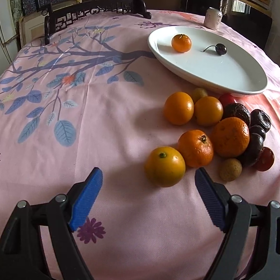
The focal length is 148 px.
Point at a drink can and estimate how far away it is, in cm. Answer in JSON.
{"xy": [213, 18], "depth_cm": 39.9}
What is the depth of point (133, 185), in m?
0.130
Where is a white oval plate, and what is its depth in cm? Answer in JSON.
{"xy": [239, 83], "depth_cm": 22.9}
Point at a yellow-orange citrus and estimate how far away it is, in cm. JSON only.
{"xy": [164, 166], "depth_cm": 11.3}
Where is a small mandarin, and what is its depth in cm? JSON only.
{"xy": [181, 43], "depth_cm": 24.1}
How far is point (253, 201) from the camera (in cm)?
12.1
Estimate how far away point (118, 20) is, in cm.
39.9
